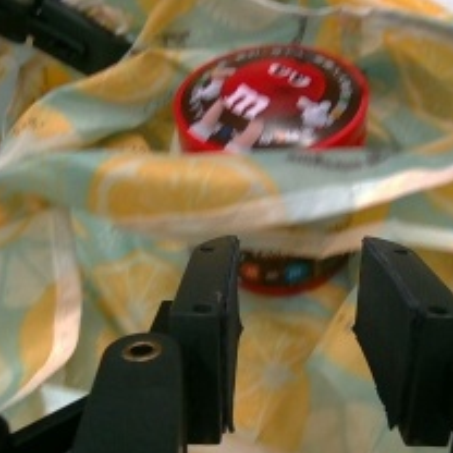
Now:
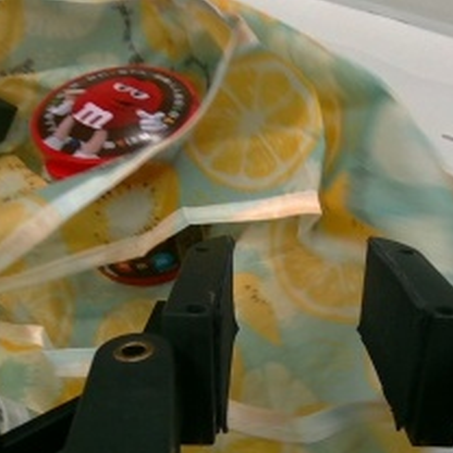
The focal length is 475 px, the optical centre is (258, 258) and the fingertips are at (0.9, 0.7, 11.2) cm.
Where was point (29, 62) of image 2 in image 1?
[186, 33]
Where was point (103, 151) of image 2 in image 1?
[257, 145]
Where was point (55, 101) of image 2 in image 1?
[201, 82]
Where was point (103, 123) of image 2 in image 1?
[258, 110]
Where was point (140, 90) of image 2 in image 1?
[301, 73]
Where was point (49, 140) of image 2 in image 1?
[192, 129]
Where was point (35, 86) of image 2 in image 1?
[176, 64]
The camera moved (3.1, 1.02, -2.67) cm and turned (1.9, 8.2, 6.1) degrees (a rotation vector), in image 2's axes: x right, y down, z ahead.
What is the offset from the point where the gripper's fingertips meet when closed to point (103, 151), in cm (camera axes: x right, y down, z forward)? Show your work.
Match in image 1: (257, 145)
Lens distortion: small
Without the rotation = (257, 145) rotated by (-1.9, -8.2, -6.1) degrees = (178, 165)
Shift in x = 178 − 103 = 75 px
Pixels from centre = 178 − 258 = -80 px
Depth = (focal length × move right − pixels from centre × move ahead) / shift = (475 × 3.1 − (-80) × (-2.67)) / 75 = (1472.5 − 213.6) / 75 = 1258.9 / 75 = 16.8 cm
Right of the camera = (x − centre x) × depth / focal length = (103 − 258) × 16.8 / 475 = -5.5 cm
Down from the camera = (y − centre y) × depth / focal length = (151 − 258) × 16.8 / 475 = -3.8 cm
From the fingertips = (right, down, depth) − fingertips = (-5.5, -3.8, 16.8) − (0.9, 0.7, 11.2) = (-6.4, -4.5, 5.6) cm
Between the fingers? no
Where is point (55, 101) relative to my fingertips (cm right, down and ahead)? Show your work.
Match in image 1: (201, 82)
Lens distortion: small
Without the rotation = (201, 82) rotated by (-1.9, -8.2, -6.1) degrees = (113, 105)
Shift in x = 113 − 55 = 58 px
Pixels from centre = 113 − 258 = -145 px
Depth = (focal length × move right − pixels from centre × move ahead) / shift = (475 × 3.1 − (-145) × (-2.67)) / 58 = (1472.5 − 387.15) / 58 = 1085.35 / 58 = 18.7 cm
Right of the camera = (x − centre x) × depth / focal length = (55 − 258) × 18.7 / 475 = -8.0 cm
Down from the camera = (y − centre y) × depth / focal length = (101 − 258) × 18.7 / 475 = -6.2 cm
From the fingertips = (right, down, depth) − fingertips = (-8.0, -6.2, 18.7) − (0.9, 0.7, 11.2) = (-8.9, -6.9, 7.5) cm
Between the fingers? no
